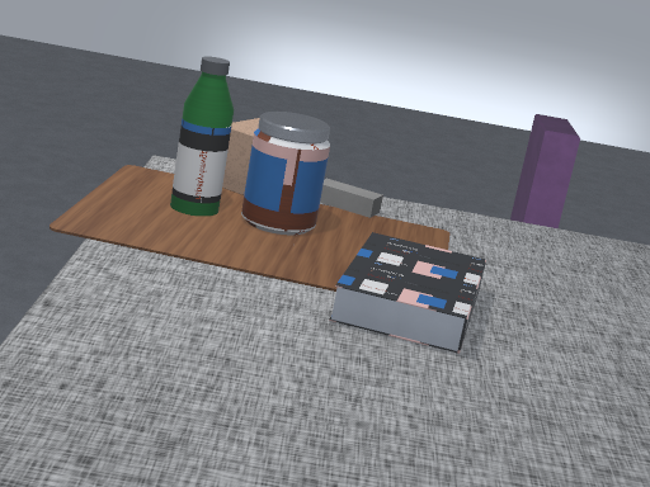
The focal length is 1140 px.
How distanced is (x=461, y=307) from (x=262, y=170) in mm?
298

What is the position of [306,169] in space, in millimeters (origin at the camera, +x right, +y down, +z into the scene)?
(-19, -78, 1199)

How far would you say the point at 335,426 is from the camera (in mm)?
843

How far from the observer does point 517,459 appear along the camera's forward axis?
33.22 inches

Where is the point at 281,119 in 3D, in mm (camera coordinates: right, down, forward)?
(-46, -131, 1210)

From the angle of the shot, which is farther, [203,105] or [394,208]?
[394,208]

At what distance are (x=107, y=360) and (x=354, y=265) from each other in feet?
0.92

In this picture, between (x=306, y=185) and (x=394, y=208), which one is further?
(x=394, y=208)

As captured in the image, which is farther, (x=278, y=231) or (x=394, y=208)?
(x=394, y=208)

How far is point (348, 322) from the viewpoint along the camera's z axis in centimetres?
102.1

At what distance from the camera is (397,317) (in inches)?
39.73

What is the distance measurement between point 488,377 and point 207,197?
40.2 cm

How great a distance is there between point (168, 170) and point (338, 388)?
56.0cm

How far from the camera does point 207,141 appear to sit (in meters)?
1.21

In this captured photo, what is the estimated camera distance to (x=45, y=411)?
789 mm

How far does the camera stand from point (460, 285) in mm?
1067

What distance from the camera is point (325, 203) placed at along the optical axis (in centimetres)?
135.6

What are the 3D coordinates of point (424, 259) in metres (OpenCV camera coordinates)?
(0.098, 0.016, 1.122)

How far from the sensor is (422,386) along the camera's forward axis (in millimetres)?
934

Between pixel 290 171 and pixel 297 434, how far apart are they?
1.407 ft

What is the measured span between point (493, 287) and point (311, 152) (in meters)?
0.23
